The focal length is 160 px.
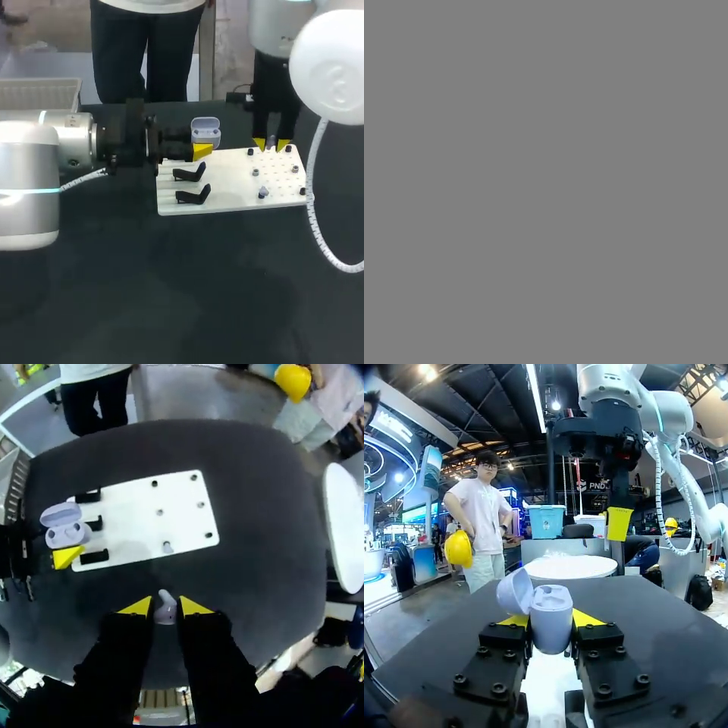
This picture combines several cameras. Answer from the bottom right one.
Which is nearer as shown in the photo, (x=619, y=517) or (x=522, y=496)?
(x=619, y=517)

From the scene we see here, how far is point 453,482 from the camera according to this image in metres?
4.871

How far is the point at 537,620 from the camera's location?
8.6 cm

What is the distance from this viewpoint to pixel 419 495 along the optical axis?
2604 mm

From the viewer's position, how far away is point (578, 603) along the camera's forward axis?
41.6 cm

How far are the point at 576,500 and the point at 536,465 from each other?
6.604ft

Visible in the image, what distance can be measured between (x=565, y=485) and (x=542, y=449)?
5.466 feet

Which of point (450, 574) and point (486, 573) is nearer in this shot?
point (486, 573)

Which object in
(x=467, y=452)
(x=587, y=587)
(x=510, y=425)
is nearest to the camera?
(x=587, y=587)

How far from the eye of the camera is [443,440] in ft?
8.280

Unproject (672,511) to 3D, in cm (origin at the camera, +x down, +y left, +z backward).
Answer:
(-120.7, -426.0, -407.8)

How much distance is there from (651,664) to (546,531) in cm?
135.2

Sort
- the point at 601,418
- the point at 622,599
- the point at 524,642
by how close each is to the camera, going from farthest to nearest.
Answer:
the point at 622,599 → the point at 601,418 → the point at 524,642

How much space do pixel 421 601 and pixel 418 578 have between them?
754 millimetres

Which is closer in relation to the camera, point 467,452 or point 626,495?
point 626,495

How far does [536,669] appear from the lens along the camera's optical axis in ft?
0.588

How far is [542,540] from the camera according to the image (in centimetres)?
135.0

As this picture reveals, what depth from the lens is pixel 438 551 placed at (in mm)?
4061

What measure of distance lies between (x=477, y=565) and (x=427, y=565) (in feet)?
8.355

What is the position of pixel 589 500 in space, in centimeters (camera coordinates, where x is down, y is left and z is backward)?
(-164.6, -154.7, -540.1)

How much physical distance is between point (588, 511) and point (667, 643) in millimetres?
5590

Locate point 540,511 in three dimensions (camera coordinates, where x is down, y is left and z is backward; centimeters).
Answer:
(-31.5, 4.6, -143.6)

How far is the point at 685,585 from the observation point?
130.6 cm
